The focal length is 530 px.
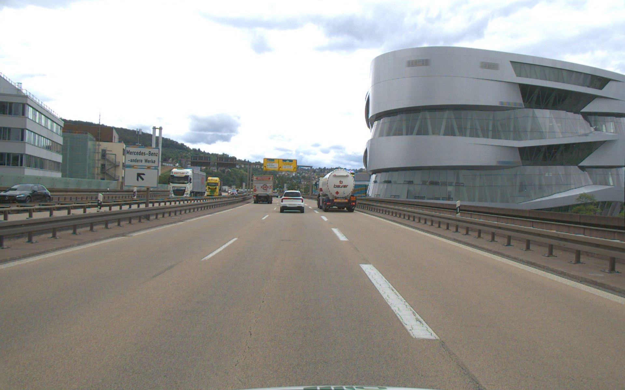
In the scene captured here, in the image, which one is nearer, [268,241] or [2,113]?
[268,241]

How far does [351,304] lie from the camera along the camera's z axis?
24.1ft

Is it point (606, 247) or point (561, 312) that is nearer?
point (561, 312)

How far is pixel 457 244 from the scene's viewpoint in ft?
53.0

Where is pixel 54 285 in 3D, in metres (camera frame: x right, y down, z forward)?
(-4.19, 1.43, 8.36)

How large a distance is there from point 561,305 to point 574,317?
2.30 feet

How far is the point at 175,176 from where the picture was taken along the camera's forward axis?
69100 millimetres

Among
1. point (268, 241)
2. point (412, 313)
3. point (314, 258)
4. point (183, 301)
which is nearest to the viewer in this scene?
point (412, 313)

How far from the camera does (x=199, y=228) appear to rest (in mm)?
21704

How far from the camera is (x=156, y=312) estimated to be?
6.60 meters

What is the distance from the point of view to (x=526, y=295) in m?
8.26

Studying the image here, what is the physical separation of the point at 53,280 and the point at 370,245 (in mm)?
9150

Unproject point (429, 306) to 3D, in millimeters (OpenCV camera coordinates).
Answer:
(1539, 1517, 7260)

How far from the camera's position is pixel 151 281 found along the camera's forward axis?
892cm

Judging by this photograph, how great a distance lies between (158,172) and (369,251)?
559 inches

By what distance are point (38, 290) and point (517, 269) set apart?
29.4 ft

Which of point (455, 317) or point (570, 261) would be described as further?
point (570, 261)

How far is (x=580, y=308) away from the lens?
7244 millimetres

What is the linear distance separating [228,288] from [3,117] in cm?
8504

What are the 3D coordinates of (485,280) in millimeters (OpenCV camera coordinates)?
(3081, 1547, 9634)

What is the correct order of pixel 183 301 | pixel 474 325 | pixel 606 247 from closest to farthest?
1. pixel 474 325
2. pixel 183 301
3. pixel 606 247

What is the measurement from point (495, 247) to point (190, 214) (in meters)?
20.9

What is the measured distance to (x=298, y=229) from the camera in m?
21.8
